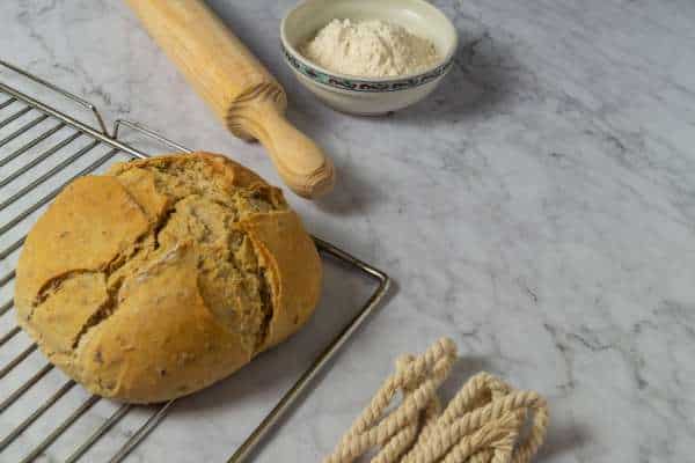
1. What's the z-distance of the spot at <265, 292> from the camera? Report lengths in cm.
That's 59.2 cm.
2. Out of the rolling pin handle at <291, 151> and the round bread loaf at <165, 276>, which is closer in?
The round bread loaf is nearer.
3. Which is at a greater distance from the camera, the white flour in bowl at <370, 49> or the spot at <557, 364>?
The white flour in bowl at <370, 49> is the farther one.
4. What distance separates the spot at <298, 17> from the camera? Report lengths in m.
0.766 m or so.
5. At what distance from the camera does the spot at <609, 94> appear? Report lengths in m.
It's about 0.835 m away.
